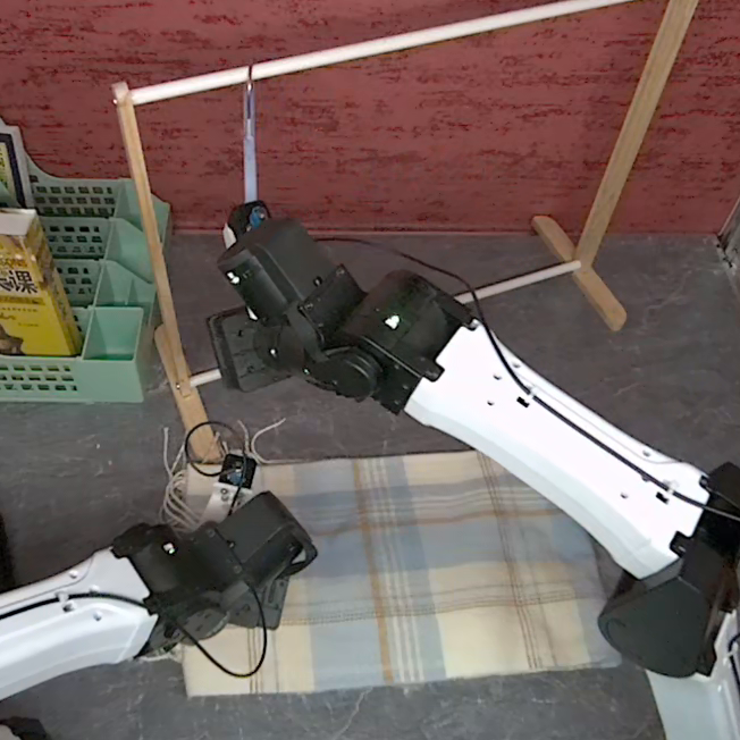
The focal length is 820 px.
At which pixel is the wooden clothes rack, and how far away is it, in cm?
(589, 269), 117.9 cm
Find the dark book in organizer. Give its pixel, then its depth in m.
(1, 149), 1.104 m
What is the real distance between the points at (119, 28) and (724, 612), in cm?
87.7
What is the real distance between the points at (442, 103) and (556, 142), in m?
0.179
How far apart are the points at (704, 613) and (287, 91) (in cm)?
78.2
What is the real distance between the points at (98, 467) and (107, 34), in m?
0.528
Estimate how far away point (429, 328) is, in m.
0.525
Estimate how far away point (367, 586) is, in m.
0.885
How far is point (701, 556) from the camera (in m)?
0.466
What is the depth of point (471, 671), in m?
0.827
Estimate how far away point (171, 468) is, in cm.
98.3
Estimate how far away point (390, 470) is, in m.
0.971
